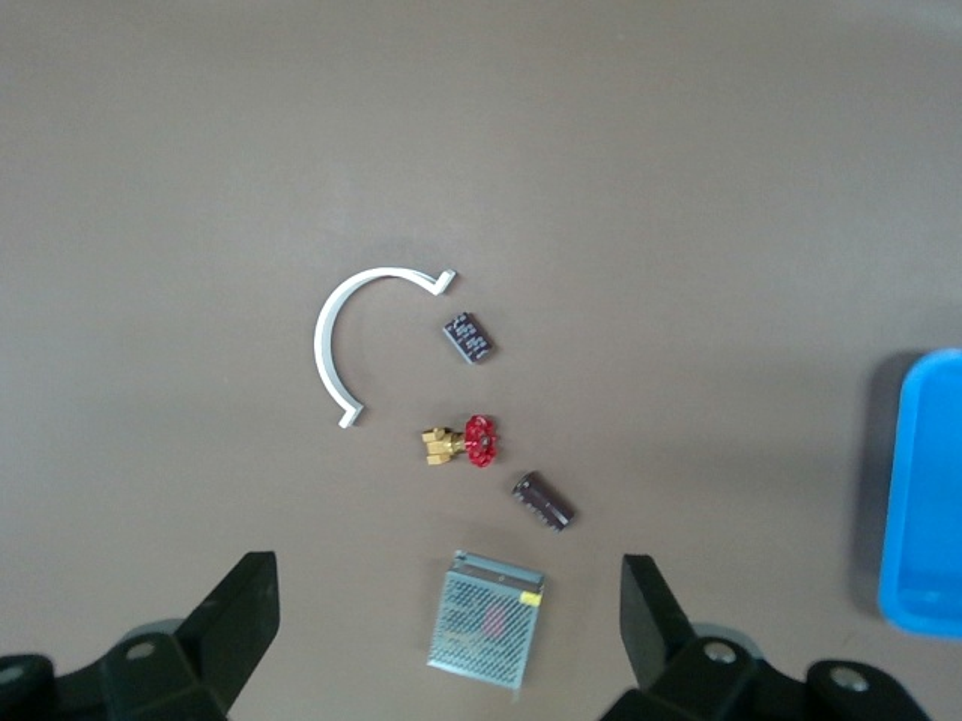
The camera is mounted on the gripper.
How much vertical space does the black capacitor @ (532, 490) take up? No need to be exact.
Approx. 2 centimeters
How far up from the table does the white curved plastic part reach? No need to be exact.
Approx. 2 centimeters
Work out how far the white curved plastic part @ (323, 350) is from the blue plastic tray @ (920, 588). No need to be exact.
Approx. 63 centimeters
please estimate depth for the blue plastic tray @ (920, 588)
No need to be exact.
Approx. 56 centimeters
